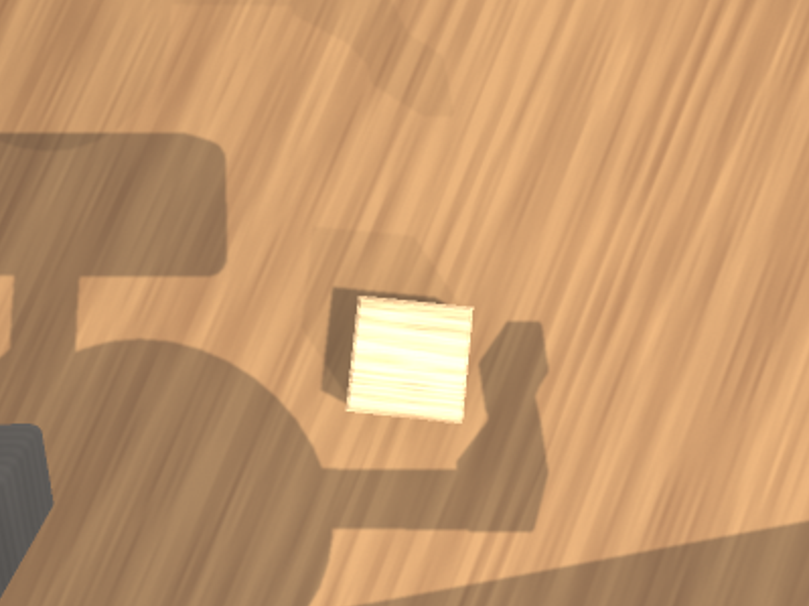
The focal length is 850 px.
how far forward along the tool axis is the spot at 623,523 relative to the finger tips 0.09 meters
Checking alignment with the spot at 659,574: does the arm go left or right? right
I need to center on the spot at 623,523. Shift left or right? right
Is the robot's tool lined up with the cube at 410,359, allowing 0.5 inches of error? nope
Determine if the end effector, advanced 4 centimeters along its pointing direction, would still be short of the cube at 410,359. yep
